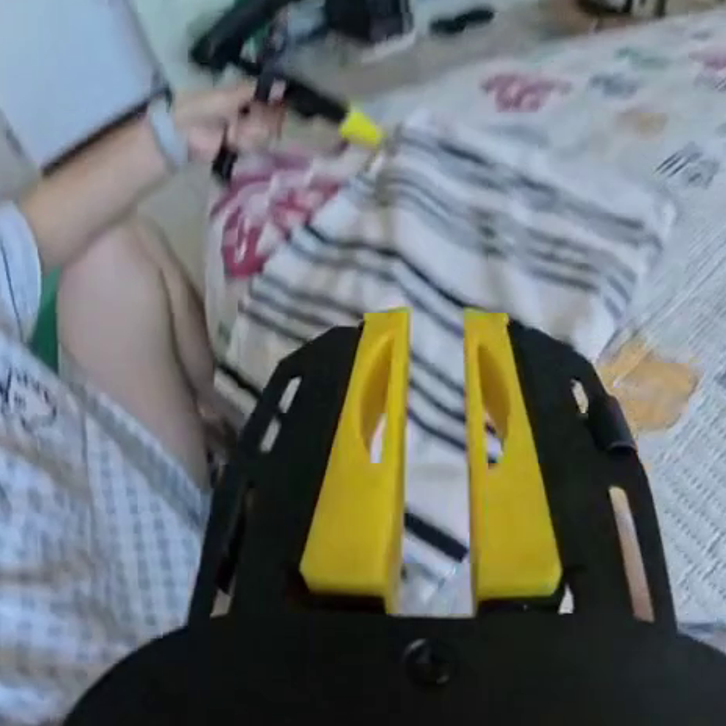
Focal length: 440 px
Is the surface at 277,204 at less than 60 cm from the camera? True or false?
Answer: True.
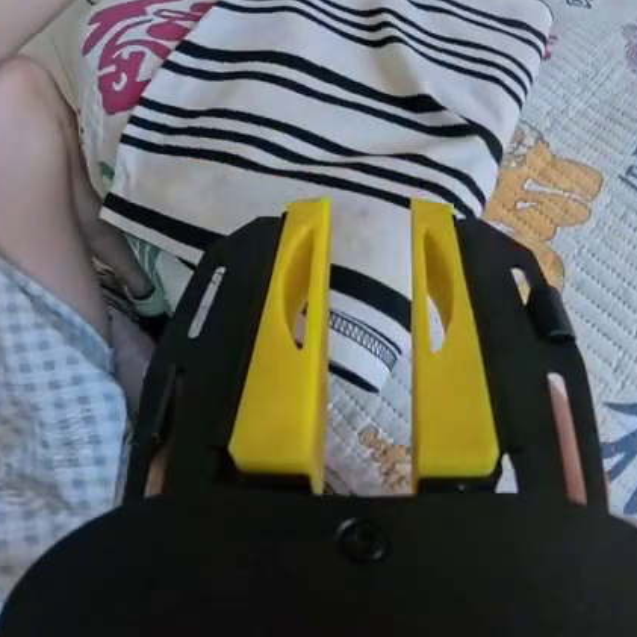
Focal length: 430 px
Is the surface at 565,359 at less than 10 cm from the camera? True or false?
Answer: True.
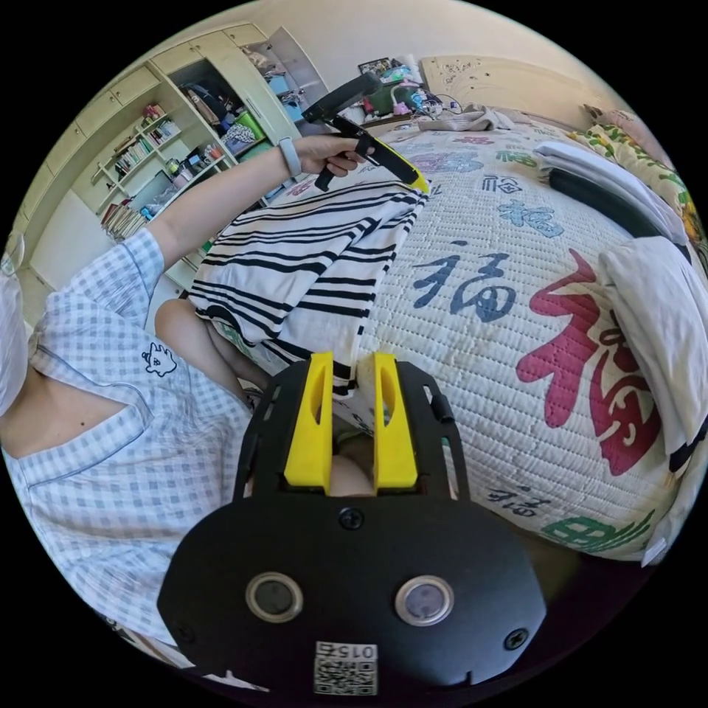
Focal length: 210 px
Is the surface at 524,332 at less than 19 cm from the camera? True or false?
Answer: True.
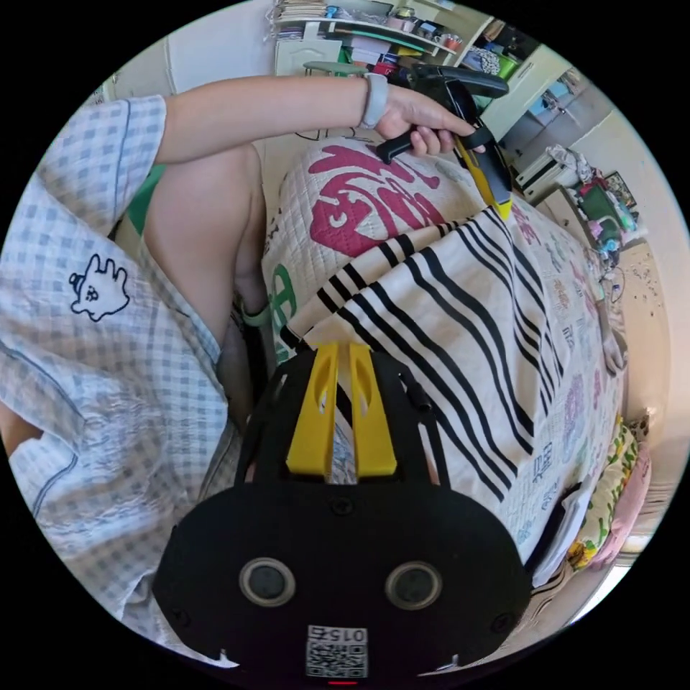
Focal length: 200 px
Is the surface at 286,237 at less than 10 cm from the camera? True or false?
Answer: False.
